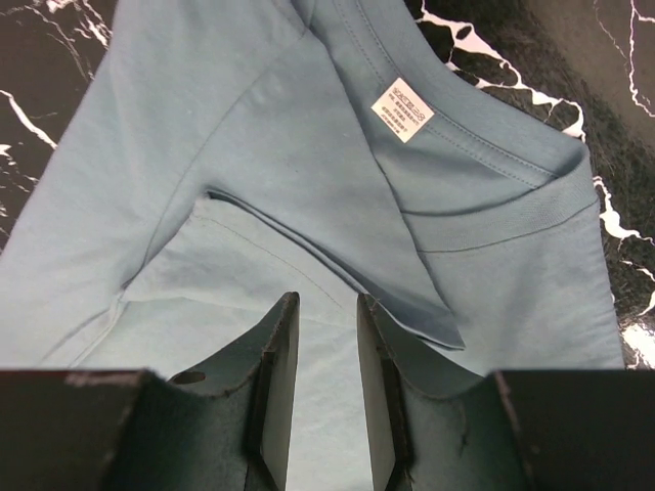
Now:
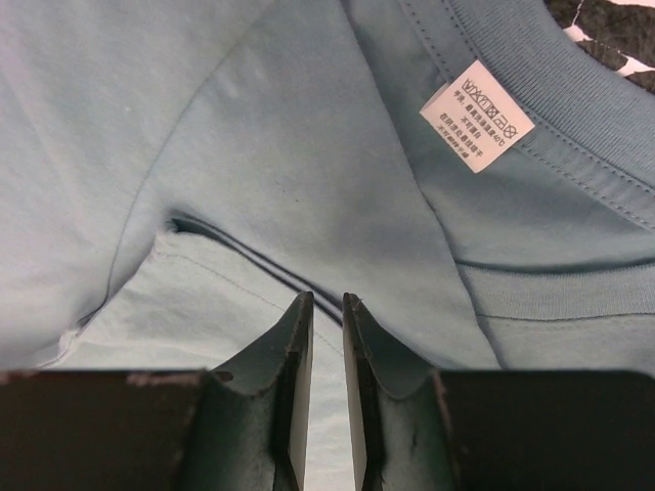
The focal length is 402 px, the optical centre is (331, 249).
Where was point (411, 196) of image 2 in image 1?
[370, 164]
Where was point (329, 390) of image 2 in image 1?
[314, 335]
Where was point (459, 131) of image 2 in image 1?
[392, 116]
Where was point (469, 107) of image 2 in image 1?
[397, 103]
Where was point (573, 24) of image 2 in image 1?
[449, 61]
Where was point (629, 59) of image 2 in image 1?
[480, 79]
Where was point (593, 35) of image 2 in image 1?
[460, 67]
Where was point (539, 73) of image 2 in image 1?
[435, 86]
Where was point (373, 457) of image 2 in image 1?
on the gripper
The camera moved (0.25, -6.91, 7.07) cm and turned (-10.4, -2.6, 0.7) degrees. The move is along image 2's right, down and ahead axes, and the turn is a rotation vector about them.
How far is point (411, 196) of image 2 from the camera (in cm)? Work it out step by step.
Match in image 1: (370, 164)
Lens distortion: small
Without the rotation = (370, 164) rotated by (10.4, 2.6, -0.7) degrees = (390, 82)
Shift in y = 82 - 196 = -114 px
Pixels from centre = 82 - 249 = -167 px
Depth = (focal length * move down - pixels from centre * move ahead) / shift = (402 * (-6.91) - (-167) * 7.07) / (-114) = (-2777.82 - (-1180.69)) / (-114) = -1597.13 / (-114) = 14.0 cm
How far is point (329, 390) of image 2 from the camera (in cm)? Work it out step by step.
Match in image 1: (314, 335)
Lens distortion: small
Without the rotation = (314, 335) rotated by (10.4, 2.6, -0.7) degrees = (333, 261)
Shift in y = 261 - 390 = -129 px
Pixels from centre = 261 - 249 = 12 px
Depth = (focal length * move down - pixels from centre * move ahead) / shift = (402 * (-6.91) - 12 * 7.07) / (-129) = (-2777.82 - 84.84) / (-129) = -2862.66 / (-129) = 22.2 cm
